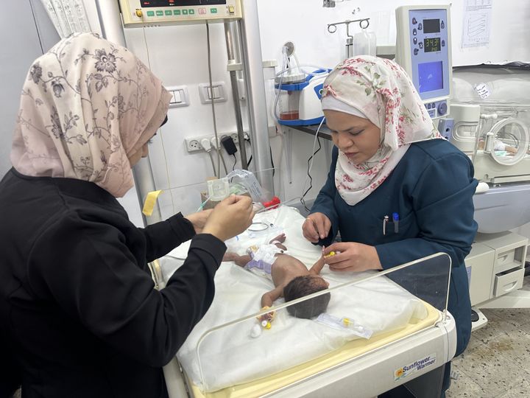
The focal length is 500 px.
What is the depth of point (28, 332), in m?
1.134
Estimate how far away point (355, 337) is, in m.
1.322
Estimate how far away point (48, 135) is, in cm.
112.5
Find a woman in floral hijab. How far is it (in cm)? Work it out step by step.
Position in the image: (391, 180)
Edge pixels: (350, 59), (447, 383)
Span in the image = √((447 − 350)² + (383 − 59)²) = 338 px
Actual span ≈ 106.2 cm
Distance from the camera = focal length × actual span / span in the image = 500 × 106.2 / 338 = 157.1 cm
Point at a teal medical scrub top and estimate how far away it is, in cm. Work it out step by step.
Position in the image: (419, 214)
Edge pixels: (336, 147), (470, 303)
Span in the image = √((470 − 336)² + (303 − 147)²) = 206 px
Actual span ≈ 63.5 cm
Distance from the camera = focal length × actual span / span in the image = 500 × 63.5 / 206 = 154.1 cm
